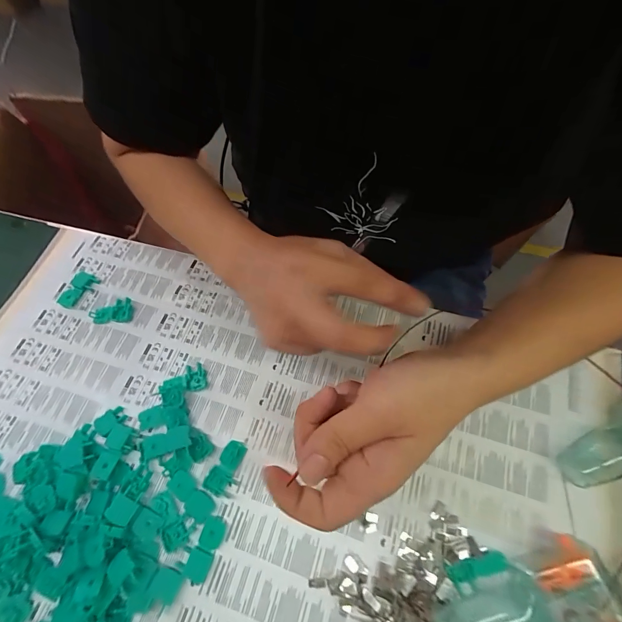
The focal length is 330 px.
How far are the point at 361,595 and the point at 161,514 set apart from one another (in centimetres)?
16.5

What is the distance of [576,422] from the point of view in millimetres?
281

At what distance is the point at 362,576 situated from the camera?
0.247 meters

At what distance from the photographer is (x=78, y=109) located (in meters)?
0.997

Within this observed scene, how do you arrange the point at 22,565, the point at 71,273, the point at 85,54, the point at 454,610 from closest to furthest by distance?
the point at 454,610
the point at 22,565
the point at 85,54
the point at 71,273

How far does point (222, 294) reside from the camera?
1.166 ft

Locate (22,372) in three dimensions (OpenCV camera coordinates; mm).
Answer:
(-286, 61, 330)

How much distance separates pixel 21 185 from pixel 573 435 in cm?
120.5

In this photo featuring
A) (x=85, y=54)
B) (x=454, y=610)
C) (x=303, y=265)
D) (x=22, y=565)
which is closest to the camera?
(x=303, y=265)

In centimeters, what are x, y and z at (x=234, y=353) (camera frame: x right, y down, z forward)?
(-7.6, 4.2, 33.0)

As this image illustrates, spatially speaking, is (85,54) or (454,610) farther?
(85,54)

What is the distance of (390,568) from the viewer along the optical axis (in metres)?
0.249

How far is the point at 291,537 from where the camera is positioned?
26.1 centimetres

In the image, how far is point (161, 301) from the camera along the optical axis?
358mm

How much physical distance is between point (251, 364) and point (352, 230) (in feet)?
0.558

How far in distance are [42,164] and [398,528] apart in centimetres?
117.2

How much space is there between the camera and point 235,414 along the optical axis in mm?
304

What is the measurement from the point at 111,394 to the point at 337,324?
0.811 ft

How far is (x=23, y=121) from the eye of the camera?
0.853 m

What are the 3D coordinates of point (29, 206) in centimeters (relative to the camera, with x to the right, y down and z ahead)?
(-74.9, -27.9, 88.3)

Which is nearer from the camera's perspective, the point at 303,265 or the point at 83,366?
the point at 303,265

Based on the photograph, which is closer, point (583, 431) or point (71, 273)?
point (583, 431)

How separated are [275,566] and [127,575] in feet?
0.343
